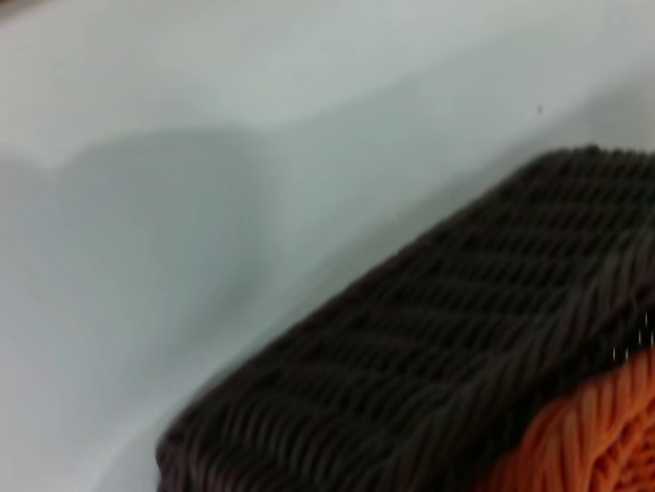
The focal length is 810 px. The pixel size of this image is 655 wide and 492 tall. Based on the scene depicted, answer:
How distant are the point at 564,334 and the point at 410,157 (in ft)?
0.32

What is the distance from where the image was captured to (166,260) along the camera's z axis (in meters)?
0.23

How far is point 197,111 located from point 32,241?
56mm

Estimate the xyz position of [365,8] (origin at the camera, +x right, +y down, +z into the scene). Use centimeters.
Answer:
(1.2, -7.5, 25.7)

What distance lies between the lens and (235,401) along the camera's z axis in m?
0.23

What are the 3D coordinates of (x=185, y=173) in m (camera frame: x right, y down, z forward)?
(-0.039, -0.020, 0.224)

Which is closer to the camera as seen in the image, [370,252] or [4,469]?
[4,469]

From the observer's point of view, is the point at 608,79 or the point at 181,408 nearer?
the point at 181,408

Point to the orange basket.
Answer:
(634, 461)

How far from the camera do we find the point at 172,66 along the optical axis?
0.21 metres

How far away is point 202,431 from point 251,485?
33mm

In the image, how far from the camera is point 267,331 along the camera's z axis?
0.850ft

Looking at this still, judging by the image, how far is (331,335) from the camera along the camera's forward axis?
252 mm

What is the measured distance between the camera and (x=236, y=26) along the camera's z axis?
22.4cm

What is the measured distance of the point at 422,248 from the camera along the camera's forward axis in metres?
0.28

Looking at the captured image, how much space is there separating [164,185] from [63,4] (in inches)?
2.09

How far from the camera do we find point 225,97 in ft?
0.75

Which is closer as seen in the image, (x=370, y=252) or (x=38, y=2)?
(x=38, y=2)
